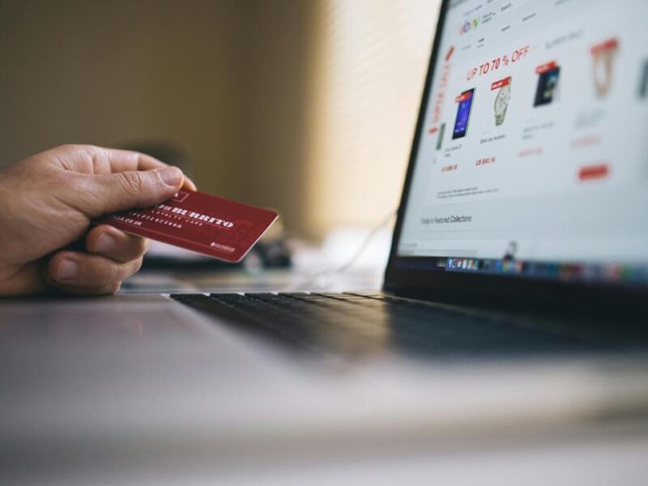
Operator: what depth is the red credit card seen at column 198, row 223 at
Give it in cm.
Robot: 44.3 cm.
